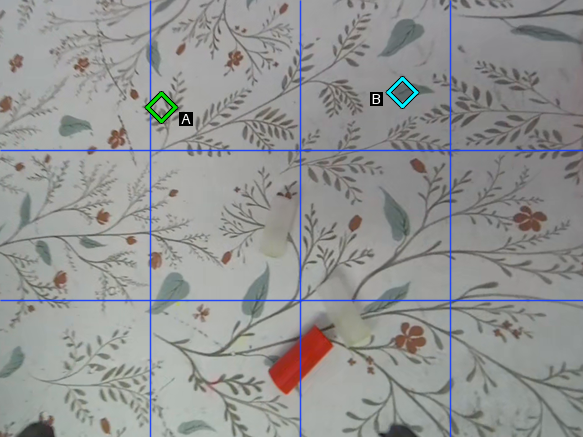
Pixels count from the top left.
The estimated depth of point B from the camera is 29 centimeters.
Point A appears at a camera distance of 31 centimeters.
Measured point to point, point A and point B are 17 centimeters apart.
